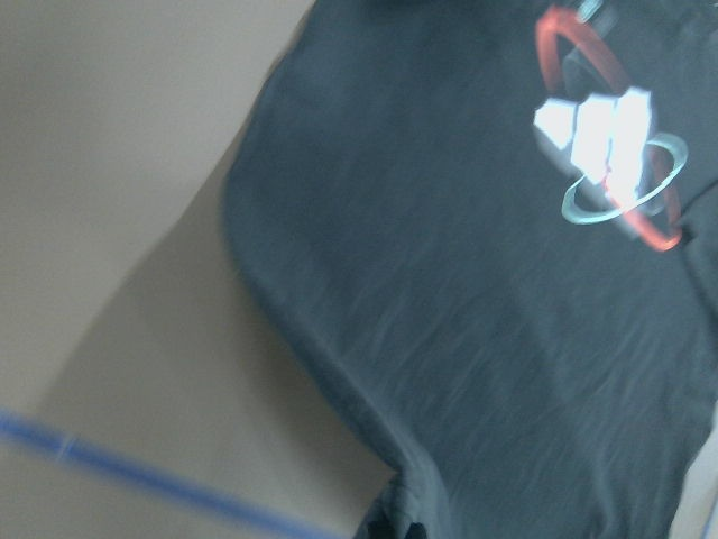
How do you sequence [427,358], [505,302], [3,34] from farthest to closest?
[505,302]
[427,358]
[3,34]

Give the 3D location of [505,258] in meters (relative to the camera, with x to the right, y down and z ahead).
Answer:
(0.111, -0.010, 0.397)

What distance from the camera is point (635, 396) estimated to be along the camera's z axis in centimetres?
48.2

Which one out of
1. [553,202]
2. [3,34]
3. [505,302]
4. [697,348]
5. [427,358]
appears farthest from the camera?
[697,348]

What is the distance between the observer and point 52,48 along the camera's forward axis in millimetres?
274

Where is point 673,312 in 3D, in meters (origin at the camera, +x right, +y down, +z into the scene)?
(0.310, 0.040, 0.515)

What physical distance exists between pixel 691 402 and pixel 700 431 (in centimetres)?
3.7

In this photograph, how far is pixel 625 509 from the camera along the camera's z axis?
1.553ft

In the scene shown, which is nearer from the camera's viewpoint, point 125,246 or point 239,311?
point 125,246

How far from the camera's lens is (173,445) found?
0.306 meters

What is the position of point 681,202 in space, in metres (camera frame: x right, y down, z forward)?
(0.320, -0.070, 0.518)

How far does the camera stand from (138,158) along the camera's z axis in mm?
293

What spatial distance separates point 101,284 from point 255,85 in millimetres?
147

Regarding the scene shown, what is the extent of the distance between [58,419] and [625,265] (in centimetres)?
45.8

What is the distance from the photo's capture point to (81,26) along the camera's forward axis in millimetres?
281

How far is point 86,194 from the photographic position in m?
0.282

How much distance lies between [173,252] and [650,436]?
1.516 ft

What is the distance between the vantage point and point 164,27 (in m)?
0.300

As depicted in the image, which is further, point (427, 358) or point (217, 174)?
point (427, 358)

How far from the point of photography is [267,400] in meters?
0.329

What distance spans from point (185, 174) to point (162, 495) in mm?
188

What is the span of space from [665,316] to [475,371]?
25.3 cm
